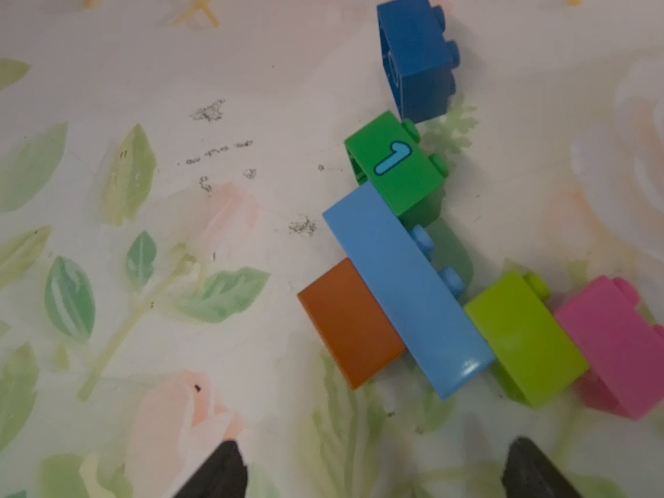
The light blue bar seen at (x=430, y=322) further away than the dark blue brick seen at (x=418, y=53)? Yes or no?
No

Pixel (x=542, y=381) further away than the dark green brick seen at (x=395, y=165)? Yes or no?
No

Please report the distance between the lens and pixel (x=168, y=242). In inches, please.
Roughly 6.8 in

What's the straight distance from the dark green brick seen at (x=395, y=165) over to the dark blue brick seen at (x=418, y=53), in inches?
Roughly 1.6 in

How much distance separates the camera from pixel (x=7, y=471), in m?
Roughly 0.166 m

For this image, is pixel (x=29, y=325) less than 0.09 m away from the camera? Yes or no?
No

